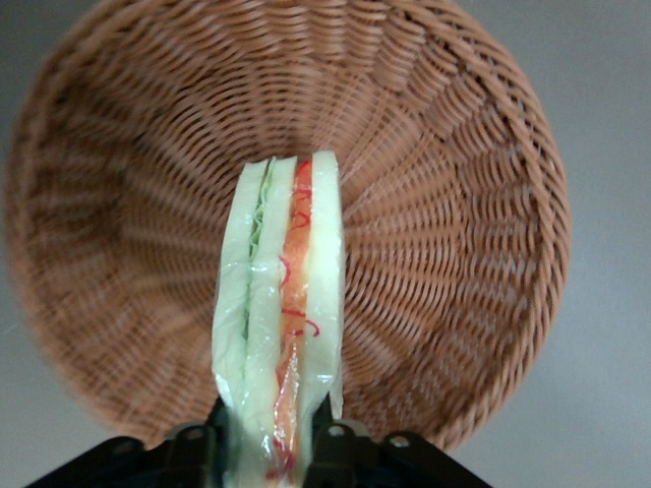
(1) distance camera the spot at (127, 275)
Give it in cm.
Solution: 24.9 centimeters
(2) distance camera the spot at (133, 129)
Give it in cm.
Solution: 22.2 centimeters
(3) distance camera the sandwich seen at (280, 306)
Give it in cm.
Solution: 13.9 centimeters
